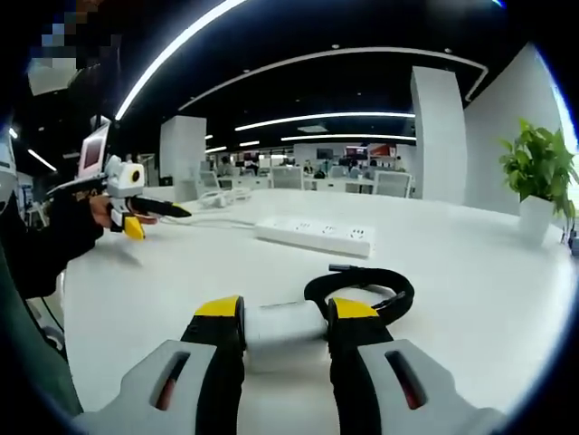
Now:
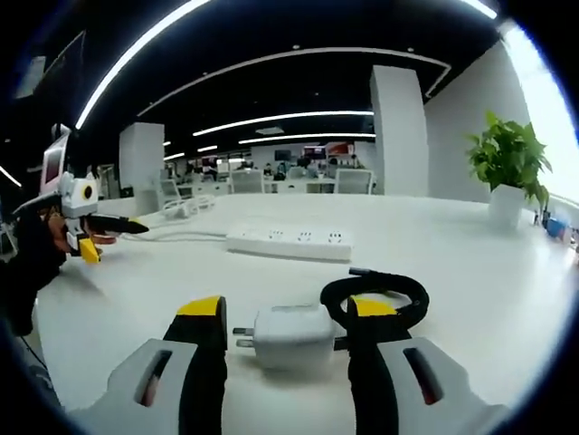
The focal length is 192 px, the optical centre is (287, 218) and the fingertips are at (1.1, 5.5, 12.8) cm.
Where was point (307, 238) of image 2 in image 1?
[330, 232]
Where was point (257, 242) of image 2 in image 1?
[283, 232]
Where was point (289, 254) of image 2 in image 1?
[312, 245]
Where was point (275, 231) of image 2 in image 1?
[302, 224]
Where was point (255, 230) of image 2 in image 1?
[284, 222]
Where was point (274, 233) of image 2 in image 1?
[301, 225]
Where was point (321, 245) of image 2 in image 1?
[343, 239]
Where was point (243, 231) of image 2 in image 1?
[274, 222]
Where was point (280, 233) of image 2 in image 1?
[306, 225]
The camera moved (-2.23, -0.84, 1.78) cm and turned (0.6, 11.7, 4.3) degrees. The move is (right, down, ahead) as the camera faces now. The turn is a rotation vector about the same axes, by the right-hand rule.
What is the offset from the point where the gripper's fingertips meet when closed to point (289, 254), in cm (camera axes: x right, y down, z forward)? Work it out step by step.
In image 1: (312, 245)
Lens distortion: small
Without the rotation = (312, 245) rotated by (-0.6, -11.7, -4.3) degrees = (275, 246)
Shift in x = 275 - 289 = -14 px
Pixels from centre = 275 - 287 = -12 px
Depth = (focal length × move right - pixels from centre × move ahead) / shift = (192 × (-2.23) - (-12) × 1.78) / (-14) = (-428.16 - (-21.36)) / (-14) = -406.8 / (-14) = 29.1 cm
Right of the camera = (x - centre x) × depth / focal length = (289 - 287) × 29.1 / 192 = 0.3 cm
Down from the camera = (y - centre y) × depth / focal length = (254 - 218) × 29.1 / 192 = 5.5 cm
Offset = (right, down, depth) - fingertips = (0.3, 5.5, 29.1) - (1.1, 5.5, 12.8) = (-0.8, 0.0, 16.3) cm
Would closing now pinch that exact spot? no
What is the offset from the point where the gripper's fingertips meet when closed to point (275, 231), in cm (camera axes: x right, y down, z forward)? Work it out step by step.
In image 1: (302, 224)
Lens distortion: small
Without the rotation = (302, 224) rotated by (-0.6, -11.7, -4.3) degrees = (263, 226)
Shift in x = 263 - 275 = -12 px
Pixels from centre = 263 - 287 = -24 px
Depth = (focal length × move right - pixels from centre × move ahead) / shift = (192 × (-2.23) - (-24) × 1.78) / (-12) = (-428.16 - (-42.72)) / (-12) = -385.44 / (-12) = 32.1 cm
Right of the camera = (x - centre x) × depth / focal length = (275 - 287) × 32.1 / 192 = -2.0 cm
Down from the camera = (y - centre y) × depth / focal length = (231 - 218) × 32.1 / 192 = 2.2 cm
Offset = (right, down, depth) - fingertips = (-2.0, 2.2, 32.1) - (1.1, 5.5, 12.8) = (-3.1, -3.3, 19.3) cm
Would closing now pinch that exact spot? no
